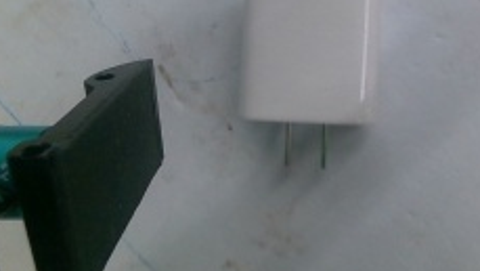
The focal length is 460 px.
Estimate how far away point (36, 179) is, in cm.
6.7
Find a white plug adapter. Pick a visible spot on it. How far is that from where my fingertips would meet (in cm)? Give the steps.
Where the fingertips would meet: pixel (338, 110), depth ≈ 11.4 cm
White plug adapter: pixel (311, 51), depth ≈ 15.2 cm
Forward = object depth − fingertip depth = 15.2 − 11.4 = 3.8 cm
Right of the fingertips ≈ -0.6 cm
Down from the fingertips ≈ -1.7 cm
Distance = √(forward² + right² + down²) = √(3.8² + (-0.6)² + (-1.7)²) = 4.2 cm
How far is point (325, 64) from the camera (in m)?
0.152
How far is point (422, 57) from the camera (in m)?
0.175
